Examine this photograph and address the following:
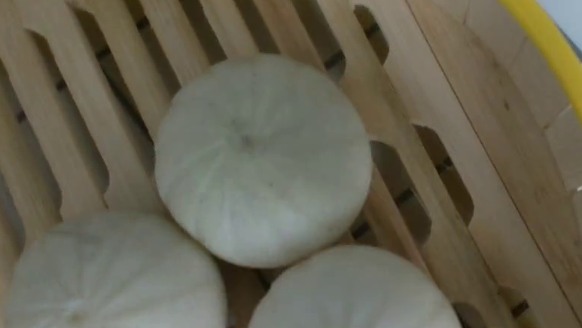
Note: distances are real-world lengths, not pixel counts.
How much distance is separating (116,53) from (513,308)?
128mm

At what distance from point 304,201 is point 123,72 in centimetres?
7.4

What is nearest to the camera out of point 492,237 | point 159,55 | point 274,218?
point 274,218

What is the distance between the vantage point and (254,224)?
15.2cm

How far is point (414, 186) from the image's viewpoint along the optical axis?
179mm

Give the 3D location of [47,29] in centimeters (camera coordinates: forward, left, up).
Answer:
(20.1, 6.8, 3.7)

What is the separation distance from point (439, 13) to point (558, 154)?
4.9cm

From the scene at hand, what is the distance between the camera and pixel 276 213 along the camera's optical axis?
152 millimetres

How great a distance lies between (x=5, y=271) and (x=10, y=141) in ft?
0.119

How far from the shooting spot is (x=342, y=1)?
0.622 feet

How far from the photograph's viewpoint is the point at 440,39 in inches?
7.16

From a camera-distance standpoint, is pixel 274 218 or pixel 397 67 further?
pixel 397 67

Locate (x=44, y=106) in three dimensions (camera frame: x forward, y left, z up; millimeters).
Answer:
(198, 68, 16)

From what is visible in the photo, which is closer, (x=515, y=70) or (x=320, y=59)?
(x=515, y=70)

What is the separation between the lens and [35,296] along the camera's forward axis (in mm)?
153

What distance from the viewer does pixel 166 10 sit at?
197mm

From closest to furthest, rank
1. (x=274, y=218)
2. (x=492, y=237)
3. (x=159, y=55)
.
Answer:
1. (x=274, y=218)
2. (x=492, y=237)
3. (x=159, y=55)

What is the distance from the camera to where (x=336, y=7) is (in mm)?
190

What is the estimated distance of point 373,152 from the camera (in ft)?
0.607

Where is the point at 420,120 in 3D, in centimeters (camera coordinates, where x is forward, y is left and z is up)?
(18.2, -3.5, 1.2)

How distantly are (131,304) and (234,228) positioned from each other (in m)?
0.027

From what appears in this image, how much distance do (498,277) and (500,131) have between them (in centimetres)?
3.8

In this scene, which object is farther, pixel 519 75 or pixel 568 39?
pixel 568 39
